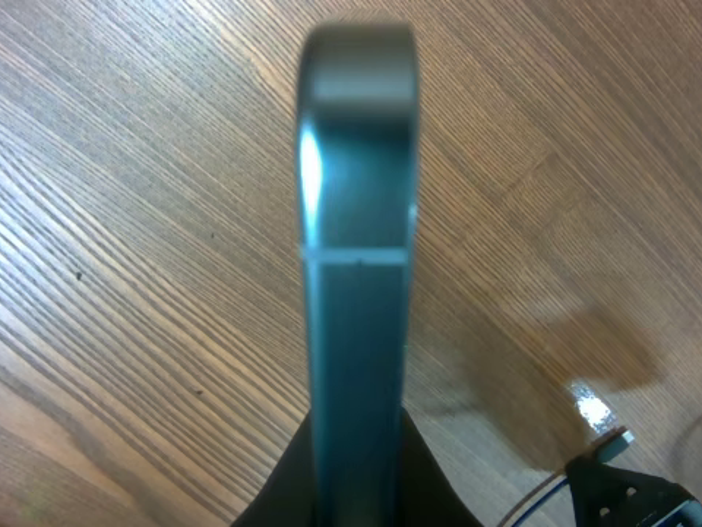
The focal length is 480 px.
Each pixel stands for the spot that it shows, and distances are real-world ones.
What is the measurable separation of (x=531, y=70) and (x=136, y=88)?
0.23m

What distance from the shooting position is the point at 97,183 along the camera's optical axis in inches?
10.87

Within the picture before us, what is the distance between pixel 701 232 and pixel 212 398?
34.9cm

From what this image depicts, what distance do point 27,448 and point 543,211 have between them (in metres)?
0.37

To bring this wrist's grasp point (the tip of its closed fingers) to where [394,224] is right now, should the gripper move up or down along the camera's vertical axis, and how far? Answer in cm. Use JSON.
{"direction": "up", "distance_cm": 3.8}

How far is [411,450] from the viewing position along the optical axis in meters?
0.07

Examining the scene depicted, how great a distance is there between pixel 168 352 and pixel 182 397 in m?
0.03

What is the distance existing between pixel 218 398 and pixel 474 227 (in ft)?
0.66

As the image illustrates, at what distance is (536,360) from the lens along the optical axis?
1.077 ft

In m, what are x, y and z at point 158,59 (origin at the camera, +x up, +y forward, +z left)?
(0.113, 0.263, 0.106)

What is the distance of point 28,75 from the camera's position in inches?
10.22

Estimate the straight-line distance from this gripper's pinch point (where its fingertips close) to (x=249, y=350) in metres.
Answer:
0.23

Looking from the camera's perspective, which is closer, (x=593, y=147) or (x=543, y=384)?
(x=593, y=147)

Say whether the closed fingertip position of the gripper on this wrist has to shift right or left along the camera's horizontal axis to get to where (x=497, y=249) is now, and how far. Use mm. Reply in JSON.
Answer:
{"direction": "right", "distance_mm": 94}

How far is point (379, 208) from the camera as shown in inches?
1.69

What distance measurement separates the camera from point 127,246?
286 millimetres

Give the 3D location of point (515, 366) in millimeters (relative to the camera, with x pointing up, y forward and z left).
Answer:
(-72, 328, -115)

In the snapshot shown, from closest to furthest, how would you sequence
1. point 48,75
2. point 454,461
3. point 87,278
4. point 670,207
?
point 48,75
point 87,278
point 670,207
point 454,461

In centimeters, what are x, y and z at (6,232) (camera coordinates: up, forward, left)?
(1.8, 27.9, 20.1)

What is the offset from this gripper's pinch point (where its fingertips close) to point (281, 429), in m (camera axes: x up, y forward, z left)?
(-0.080, 0.230, 0.049)

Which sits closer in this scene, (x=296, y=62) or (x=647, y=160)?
(x=296, y=62)

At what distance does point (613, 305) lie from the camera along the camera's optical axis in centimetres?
32.3

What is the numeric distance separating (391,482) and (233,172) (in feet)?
0.81

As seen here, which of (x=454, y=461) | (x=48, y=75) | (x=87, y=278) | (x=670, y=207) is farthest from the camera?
(x=454, y=461)

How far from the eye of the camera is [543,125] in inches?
11.40

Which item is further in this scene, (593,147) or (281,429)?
(281,429)

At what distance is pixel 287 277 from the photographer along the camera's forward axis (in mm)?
299
